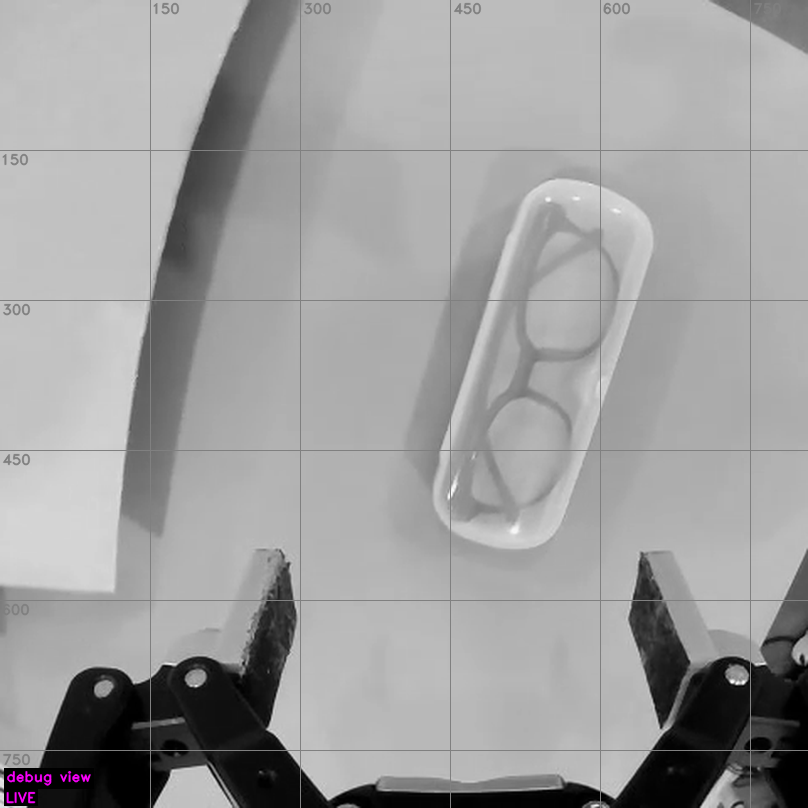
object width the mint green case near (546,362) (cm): 6
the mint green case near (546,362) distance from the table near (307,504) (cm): 14
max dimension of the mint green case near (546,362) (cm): 17
